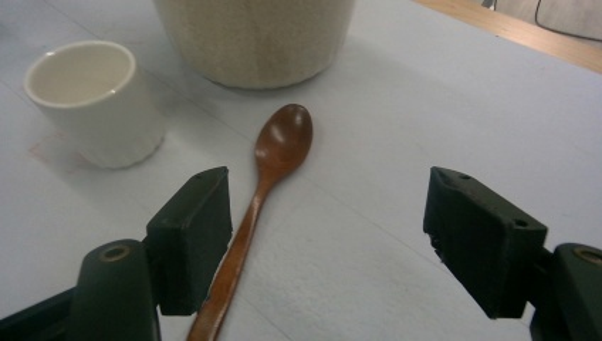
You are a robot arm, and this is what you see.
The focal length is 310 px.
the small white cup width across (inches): 2.4
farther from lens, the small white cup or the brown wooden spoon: brown wooden spoon
